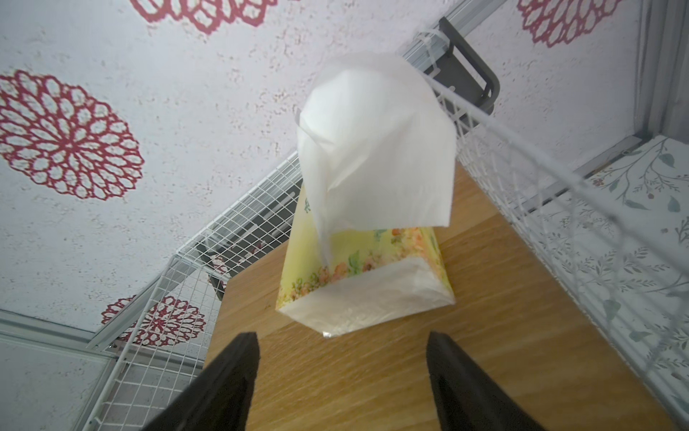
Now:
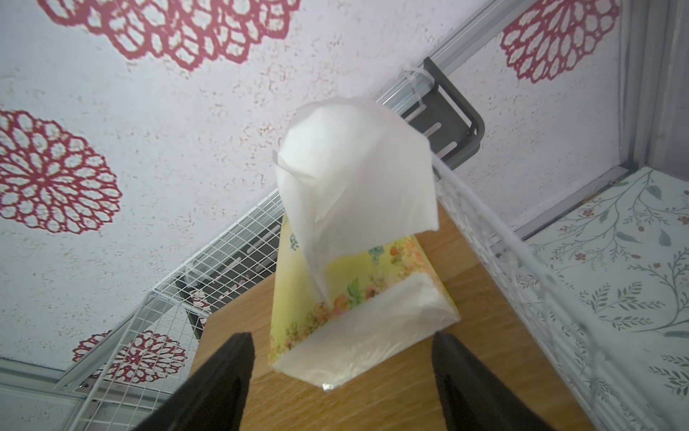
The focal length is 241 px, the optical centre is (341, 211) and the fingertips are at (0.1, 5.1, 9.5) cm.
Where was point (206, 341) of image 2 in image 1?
[227, 303]
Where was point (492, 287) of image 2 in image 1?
[511, 233]
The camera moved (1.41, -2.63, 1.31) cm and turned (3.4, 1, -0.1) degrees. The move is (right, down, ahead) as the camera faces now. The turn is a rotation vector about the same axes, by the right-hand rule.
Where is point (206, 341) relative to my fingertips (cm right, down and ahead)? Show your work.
In image 1: (227, 303)
Lens distortion: small, but non-square pixels can throw off triangulation
Estimated depth ~ 27.1 cm
Right of the camera ~ -15.2 cm
Down from the camera ~ 13.7 cm
From the fingertips = (right, down, depth) - fingertips = (-15.2, 13.7, 27.1) - (0.1, 5.1, 9.5) = (-15.3, 8.6, 17.6) cm
Would the fingertips close on that exact spot? no
